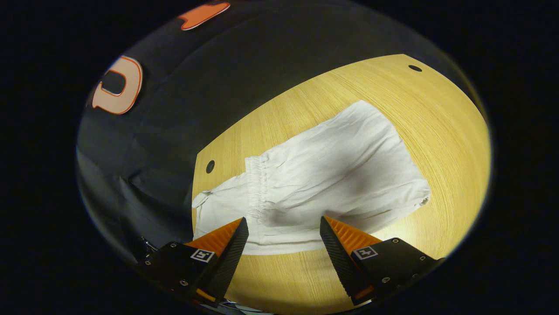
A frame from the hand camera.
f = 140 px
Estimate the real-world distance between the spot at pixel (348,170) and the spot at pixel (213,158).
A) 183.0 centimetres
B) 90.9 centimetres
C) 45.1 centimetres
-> C
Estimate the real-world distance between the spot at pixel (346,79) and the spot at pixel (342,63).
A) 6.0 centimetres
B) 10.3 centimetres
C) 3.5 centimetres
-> B
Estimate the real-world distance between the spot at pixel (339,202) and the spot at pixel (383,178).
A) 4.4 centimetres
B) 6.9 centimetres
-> B
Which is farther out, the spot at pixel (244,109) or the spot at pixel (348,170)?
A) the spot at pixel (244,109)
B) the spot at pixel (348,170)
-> A
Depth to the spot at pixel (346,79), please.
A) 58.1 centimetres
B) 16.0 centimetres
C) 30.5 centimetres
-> C
